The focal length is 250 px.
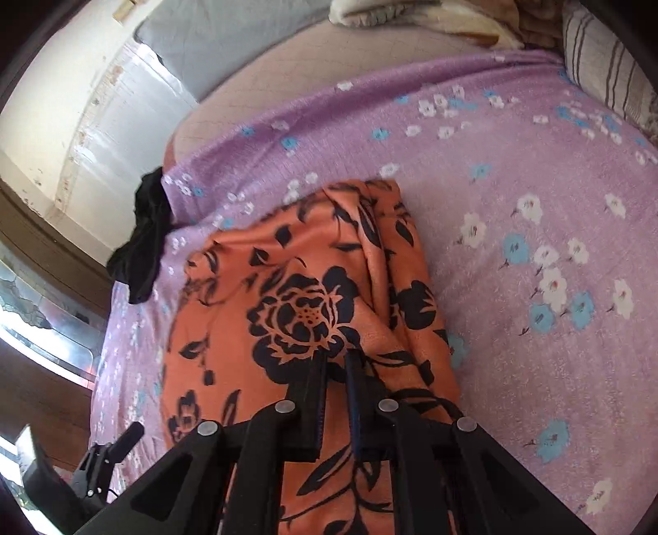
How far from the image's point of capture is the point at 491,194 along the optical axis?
0.16 m

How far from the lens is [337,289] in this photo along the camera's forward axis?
126 mm

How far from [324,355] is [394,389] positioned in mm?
36

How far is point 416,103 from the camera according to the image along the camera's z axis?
255 millimetres

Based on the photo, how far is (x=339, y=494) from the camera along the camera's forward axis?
0.08 metres

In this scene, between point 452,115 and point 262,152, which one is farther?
point 262,152

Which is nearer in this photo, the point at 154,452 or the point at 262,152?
the point at 154,452

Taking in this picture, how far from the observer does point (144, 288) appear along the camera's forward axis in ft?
1.46

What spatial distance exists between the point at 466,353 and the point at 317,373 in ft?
0.29

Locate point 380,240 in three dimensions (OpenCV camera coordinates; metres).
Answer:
(0.026, -0.028, 0.138)

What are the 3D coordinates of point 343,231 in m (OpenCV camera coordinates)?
(0.006, -0.034, 0.146)

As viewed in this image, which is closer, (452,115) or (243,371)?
(243,371)

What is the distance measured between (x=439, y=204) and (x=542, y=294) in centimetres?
10.9

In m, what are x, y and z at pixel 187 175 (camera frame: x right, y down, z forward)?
(-0.282, -0.223, 0.392)

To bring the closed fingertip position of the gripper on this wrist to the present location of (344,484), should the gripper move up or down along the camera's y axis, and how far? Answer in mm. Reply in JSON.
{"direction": "down", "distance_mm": 46}

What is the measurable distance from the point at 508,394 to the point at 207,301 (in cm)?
21.0

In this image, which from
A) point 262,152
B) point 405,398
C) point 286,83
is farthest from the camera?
point 262,152

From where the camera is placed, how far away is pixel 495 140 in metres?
0.18

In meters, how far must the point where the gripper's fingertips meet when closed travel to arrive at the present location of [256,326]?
0.05

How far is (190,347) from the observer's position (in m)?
0.16

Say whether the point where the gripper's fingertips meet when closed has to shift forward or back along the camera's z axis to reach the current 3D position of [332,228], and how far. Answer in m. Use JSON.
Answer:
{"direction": "forward", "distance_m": 0.023}

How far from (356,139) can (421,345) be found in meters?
0.28

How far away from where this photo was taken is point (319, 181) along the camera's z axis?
290 mm

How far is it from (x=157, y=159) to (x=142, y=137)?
223mm

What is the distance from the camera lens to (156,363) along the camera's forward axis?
0.993ft

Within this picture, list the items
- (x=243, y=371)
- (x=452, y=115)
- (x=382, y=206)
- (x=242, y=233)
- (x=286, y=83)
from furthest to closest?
(x=286, y=83) → (x=452, y=115) → (x=242, y=233) → (x=382, y=206) → (x=243, y=371)

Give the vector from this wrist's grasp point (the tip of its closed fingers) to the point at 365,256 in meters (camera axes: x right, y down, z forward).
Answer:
(0.016, -0.055, 0.005)
